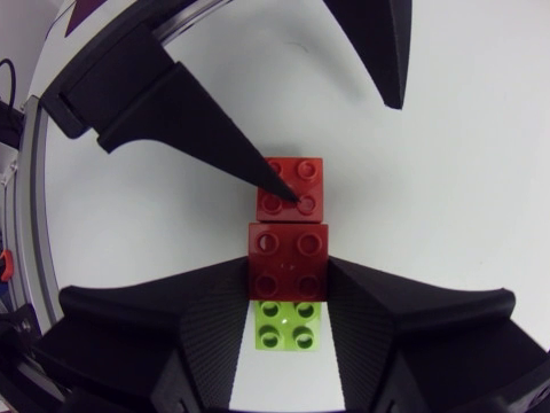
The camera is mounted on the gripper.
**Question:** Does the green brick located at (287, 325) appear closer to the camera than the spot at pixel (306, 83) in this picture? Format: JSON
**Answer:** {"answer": true}

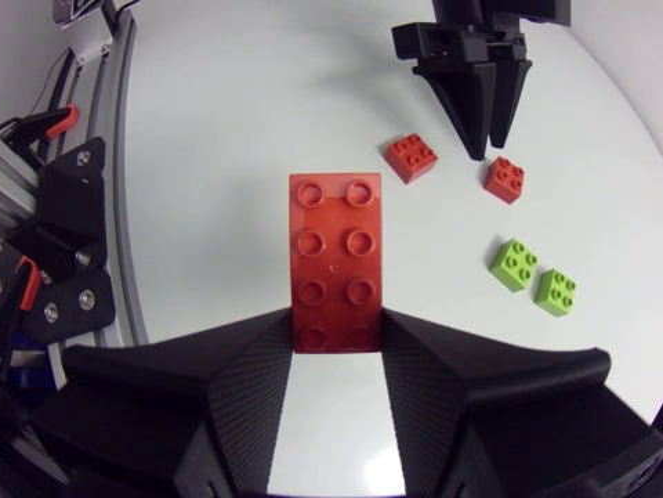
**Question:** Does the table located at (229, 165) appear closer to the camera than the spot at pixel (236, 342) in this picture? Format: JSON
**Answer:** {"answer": false}

